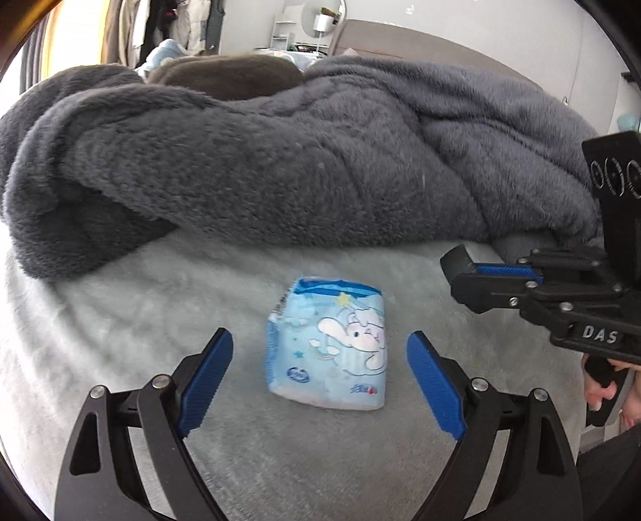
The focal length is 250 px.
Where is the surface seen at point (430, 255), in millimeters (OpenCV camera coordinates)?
(104, -9, 213)

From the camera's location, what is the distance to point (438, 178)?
7.55 inches

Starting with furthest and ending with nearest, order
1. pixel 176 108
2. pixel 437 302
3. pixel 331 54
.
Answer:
pixel 331 54 → pixel 437 302 → pixel 176 108

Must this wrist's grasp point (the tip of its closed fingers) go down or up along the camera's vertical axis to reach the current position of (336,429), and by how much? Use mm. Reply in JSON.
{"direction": "down", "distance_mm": 41}

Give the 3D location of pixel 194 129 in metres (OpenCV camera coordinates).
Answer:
(-0.069, -0.076, 0.109)

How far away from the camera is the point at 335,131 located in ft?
0.601

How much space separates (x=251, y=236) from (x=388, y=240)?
4.44 inches

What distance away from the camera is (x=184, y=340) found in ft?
0.380

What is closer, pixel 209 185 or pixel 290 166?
pixel 209 185

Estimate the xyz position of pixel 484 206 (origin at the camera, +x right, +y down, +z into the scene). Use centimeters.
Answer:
(18.1, -6.4, 21.9)

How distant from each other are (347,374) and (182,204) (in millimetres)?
124

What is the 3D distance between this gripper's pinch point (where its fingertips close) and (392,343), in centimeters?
4.6

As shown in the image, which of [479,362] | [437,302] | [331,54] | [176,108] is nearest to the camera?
[176,108]

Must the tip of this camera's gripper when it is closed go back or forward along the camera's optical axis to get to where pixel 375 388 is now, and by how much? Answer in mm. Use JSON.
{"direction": "back", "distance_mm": 24}

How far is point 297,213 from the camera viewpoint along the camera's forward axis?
15.2 centimetres

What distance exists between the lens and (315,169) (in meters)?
0.149

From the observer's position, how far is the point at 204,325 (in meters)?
0.127

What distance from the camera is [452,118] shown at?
0.774 ft

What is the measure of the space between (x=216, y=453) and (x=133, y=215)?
6.27 inches

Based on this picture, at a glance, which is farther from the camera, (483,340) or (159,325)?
(483,340)

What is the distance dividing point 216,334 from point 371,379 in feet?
0.247

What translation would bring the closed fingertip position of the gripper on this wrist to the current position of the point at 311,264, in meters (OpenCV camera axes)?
(-0.005, -0.036, 0.050)

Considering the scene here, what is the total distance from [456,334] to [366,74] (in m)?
0.329

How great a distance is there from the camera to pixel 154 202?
0.359 feet

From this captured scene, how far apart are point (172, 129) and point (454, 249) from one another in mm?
182

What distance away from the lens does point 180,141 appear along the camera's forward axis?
104mm

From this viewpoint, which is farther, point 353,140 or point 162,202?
point 353,140
